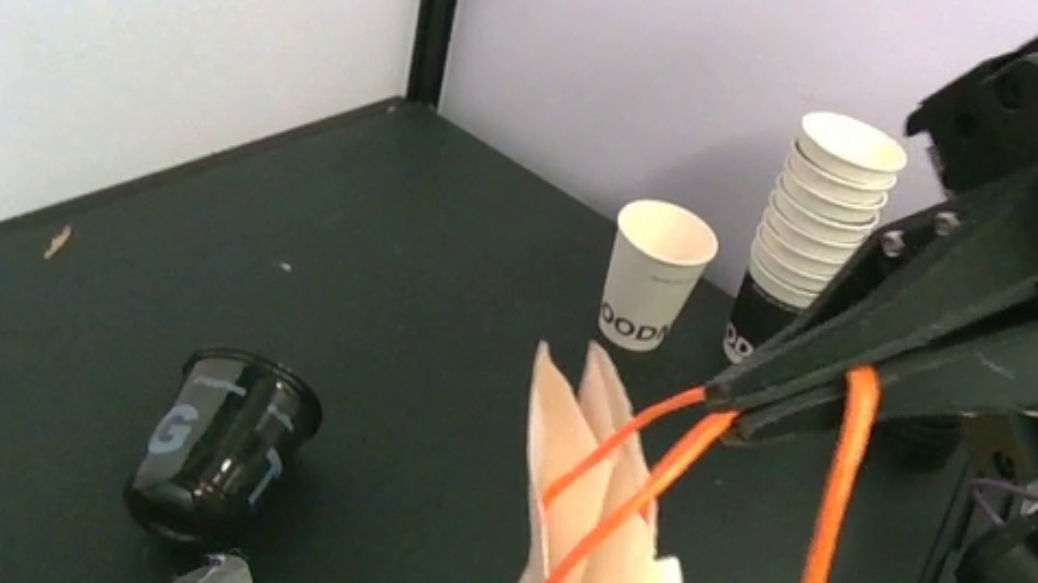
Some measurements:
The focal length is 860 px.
> the black cup how wide
Approx. 0.07 m
> Compute the depth of the black cup in camera coordinates.
Approx. 0.48 m
> The black cup: how long?
Approx. 0.11 m
